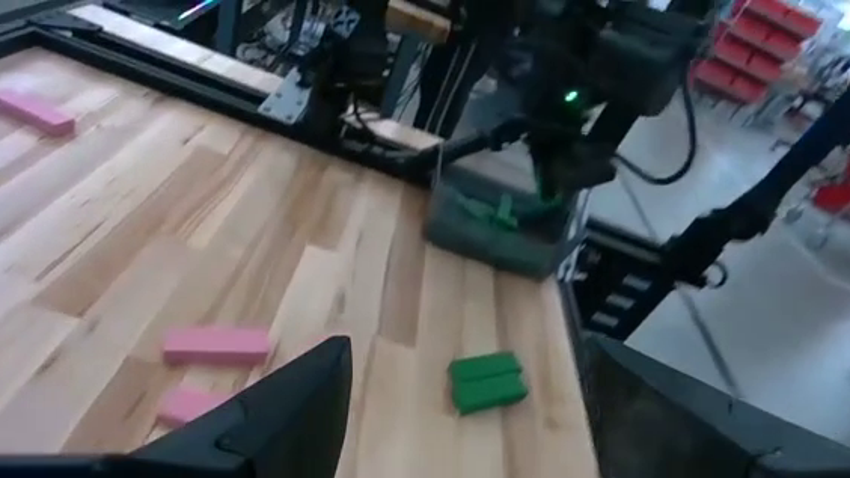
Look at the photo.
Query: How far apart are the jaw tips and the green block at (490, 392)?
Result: 35.1 cm
